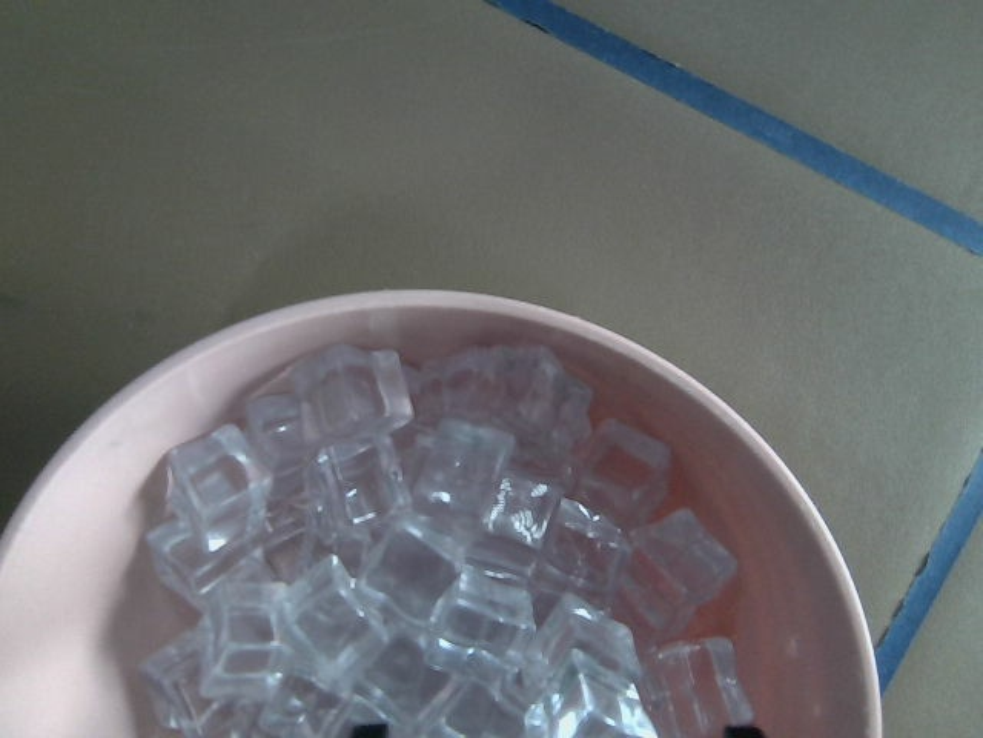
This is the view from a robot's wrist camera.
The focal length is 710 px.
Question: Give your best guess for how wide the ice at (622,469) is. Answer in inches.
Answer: 1.0 inches

